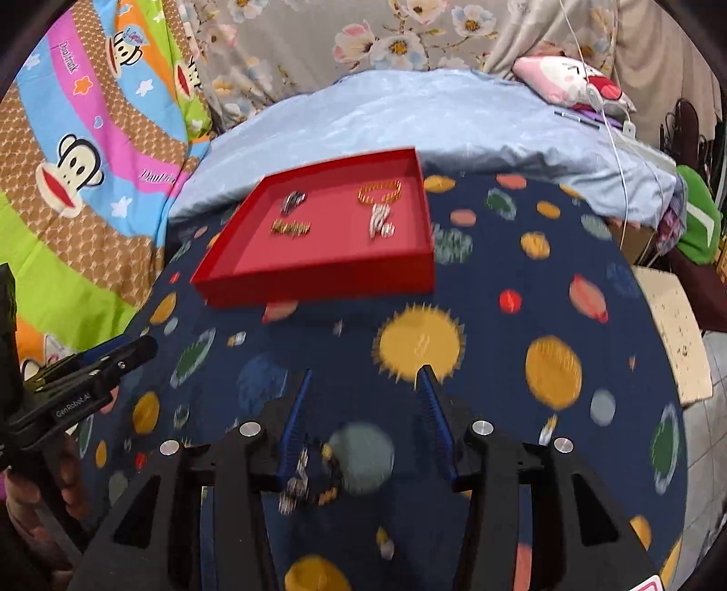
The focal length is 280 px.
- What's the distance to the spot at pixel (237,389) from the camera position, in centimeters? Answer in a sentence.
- In camera coordinates, the spot at pixel (237,389) has a depth of 21.9 cm.
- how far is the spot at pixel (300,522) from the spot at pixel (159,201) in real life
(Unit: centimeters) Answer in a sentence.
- The actual distance between the spot at pixel (159,201) and the spot at pixel (300,522) is close to 65.4 cm.
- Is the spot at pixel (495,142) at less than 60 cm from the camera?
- yes
